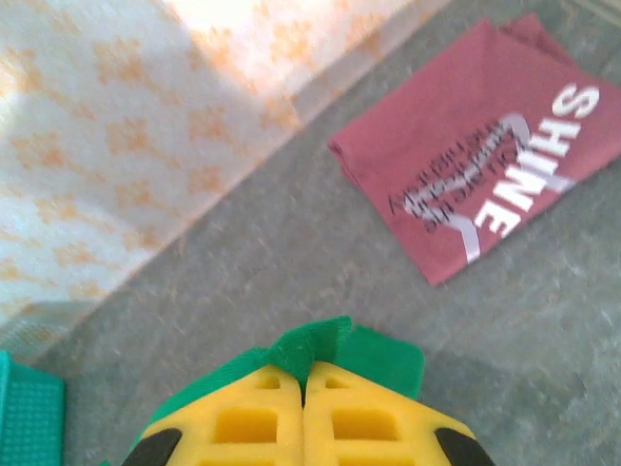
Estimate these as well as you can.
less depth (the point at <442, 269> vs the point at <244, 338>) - The point at <442, 269>.
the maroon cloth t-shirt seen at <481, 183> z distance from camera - 36.8 centimeters.
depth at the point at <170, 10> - 39.4 centimeters.
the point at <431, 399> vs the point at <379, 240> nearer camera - The point at <431, 399>.
